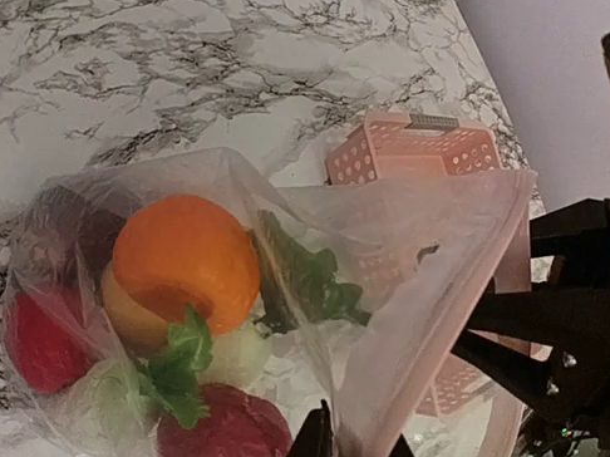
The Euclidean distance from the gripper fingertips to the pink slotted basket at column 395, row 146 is 40 cm.
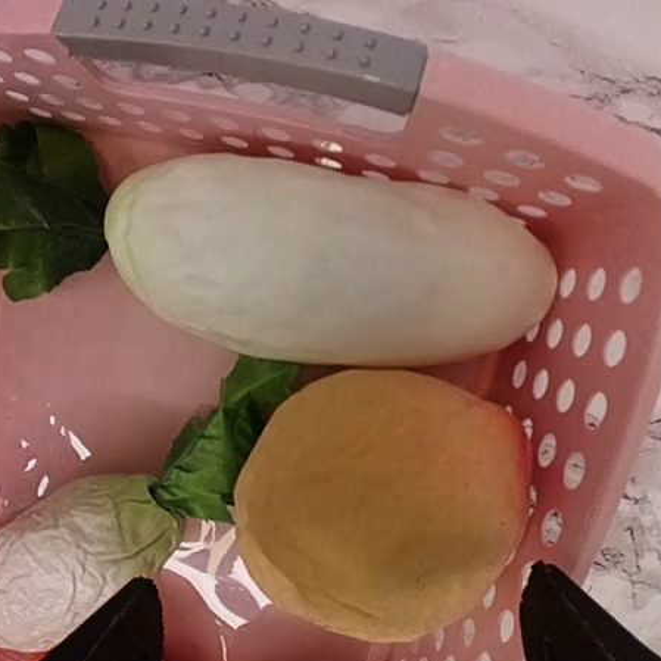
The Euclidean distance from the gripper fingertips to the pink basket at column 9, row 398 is 16 cm.
